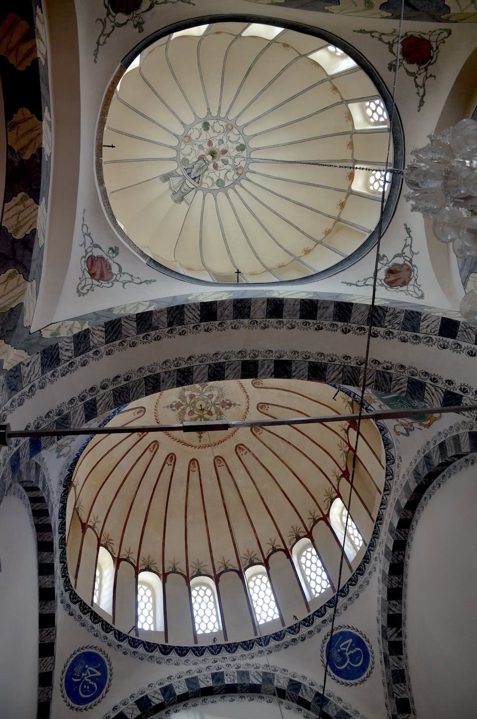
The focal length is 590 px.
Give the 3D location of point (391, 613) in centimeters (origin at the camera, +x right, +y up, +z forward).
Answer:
(228, -379, 880)

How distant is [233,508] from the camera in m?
10.7

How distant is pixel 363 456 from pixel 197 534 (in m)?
3.43

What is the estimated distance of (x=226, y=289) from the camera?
7031 millimetres

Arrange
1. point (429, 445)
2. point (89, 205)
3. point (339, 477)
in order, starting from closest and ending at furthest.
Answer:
point (89, 205), point (429, 445), point (339, 477)

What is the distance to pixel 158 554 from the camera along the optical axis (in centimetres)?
1043

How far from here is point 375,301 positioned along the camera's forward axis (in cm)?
683

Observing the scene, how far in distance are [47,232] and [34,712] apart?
21.2 feet

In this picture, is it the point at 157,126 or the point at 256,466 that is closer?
the point at 157,126

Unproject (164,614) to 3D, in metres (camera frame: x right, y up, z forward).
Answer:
(-1.23, -4.25, 9.84)

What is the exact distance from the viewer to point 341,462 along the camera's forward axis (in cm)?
988

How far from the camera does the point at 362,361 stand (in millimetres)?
6898

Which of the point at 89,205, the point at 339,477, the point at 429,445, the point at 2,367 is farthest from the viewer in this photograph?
the point at 339,477

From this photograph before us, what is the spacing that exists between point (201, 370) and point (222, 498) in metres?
4.51

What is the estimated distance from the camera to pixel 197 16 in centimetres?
564

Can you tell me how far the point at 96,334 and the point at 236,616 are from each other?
6.08 metres

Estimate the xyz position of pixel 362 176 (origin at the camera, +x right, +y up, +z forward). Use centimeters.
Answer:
(165, 242, 782)

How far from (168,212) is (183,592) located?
6.41 m

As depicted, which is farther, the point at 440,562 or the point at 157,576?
the point at 157,576

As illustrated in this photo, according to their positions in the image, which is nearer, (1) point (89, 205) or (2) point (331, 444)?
(1) point (89, 205)

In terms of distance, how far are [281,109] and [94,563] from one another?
7.47m

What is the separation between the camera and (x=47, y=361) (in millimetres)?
5758

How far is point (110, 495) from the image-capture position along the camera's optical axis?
10.0 m
